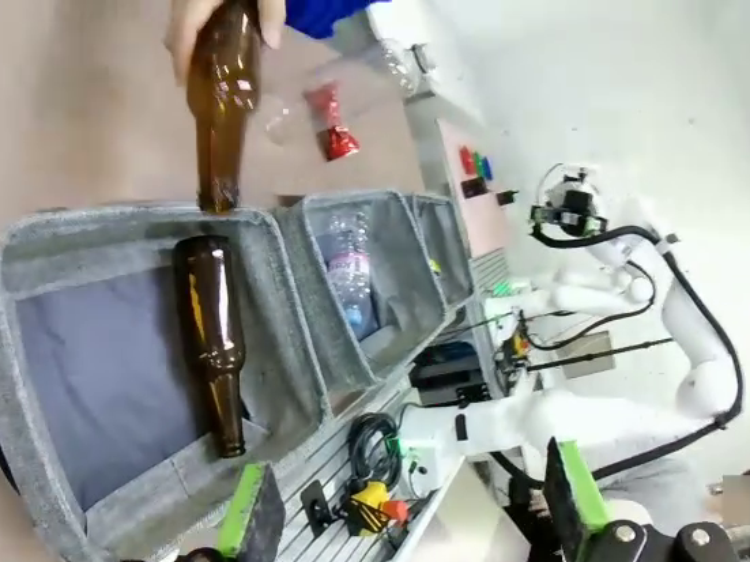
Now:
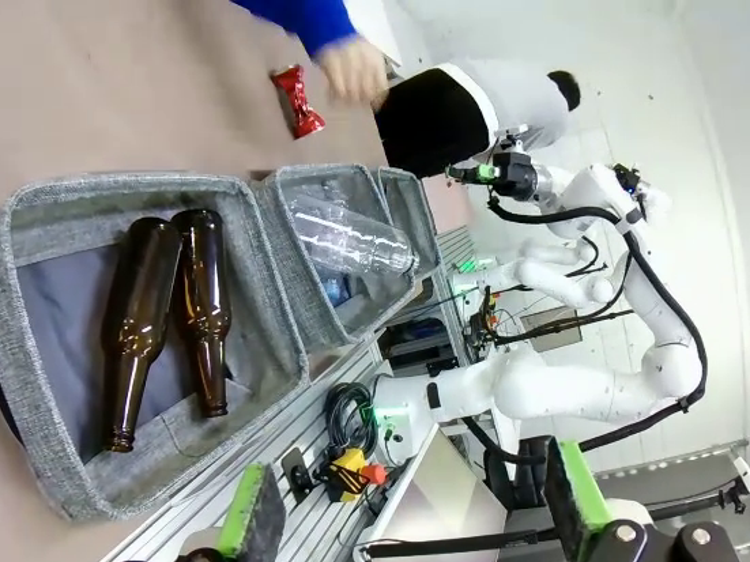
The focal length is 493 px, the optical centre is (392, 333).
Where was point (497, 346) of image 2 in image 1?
[528, 372]
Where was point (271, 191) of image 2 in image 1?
[298, 221]
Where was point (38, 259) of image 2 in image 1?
[41, 292]
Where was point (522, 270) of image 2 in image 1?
[556, 295]
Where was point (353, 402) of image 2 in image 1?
[378, 432]
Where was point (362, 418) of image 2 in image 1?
[387, 449]
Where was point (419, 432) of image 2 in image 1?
[445, 463]
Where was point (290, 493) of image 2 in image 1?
[308, 526]
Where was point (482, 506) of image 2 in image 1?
[505, 540]
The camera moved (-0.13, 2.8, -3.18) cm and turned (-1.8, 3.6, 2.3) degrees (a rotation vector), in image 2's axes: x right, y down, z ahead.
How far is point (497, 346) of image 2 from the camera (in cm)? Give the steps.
Match in image 1: (528, 372)
Lens distortion: small
Without the rotation = (528, 372) rotated by (1.8, -3.6, -2.3) degrees = (496, 351)
Disparity in y = 351 − 346 = 5 px, too small to triangulate
Depth ≈ 251.8 cm
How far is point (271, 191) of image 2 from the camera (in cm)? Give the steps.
Match in image 1: (298, 221)
Lens distortion: too large to triangulate
Depth ≈ 50.9 cm
